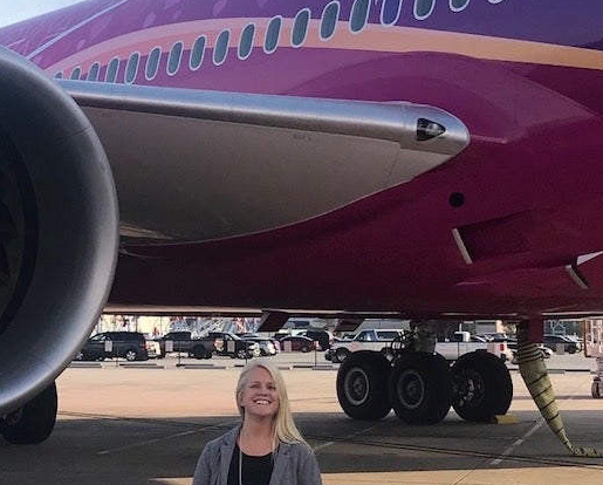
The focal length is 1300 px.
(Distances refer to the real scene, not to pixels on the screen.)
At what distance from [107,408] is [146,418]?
239 centimetres

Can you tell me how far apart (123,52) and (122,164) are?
11.9ft

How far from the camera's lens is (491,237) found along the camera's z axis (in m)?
8.83

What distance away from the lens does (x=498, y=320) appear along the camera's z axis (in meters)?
13.8

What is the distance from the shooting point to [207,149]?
8.55m

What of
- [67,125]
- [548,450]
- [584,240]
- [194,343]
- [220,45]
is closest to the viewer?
[67,125]

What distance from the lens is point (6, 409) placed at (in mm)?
6524

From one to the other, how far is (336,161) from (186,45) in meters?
2.97

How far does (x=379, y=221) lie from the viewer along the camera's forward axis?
9068mm

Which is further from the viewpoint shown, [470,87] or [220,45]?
[220,45]

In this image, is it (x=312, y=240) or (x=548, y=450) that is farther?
(x=548, y=450)

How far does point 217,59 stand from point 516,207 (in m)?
3.26

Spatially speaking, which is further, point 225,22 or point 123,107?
point 225,22

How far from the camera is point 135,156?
338 inches

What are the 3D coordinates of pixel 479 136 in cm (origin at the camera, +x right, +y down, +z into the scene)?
(112, -67, 841)

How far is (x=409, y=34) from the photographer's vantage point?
9067mm

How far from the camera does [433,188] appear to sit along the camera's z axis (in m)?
8.71

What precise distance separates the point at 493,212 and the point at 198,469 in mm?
5149

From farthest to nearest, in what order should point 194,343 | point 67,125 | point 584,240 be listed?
point 194,343 > point 584,240 > point 67,125

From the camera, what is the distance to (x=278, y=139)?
8.55 metres

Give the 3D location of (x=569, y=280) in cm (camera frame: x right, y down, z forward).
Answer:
(179, 26, 887)

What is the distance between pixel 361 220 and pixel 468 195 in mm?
857

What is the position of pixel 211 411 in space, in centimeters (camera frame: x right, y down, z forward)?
(-137, 256, 1962)
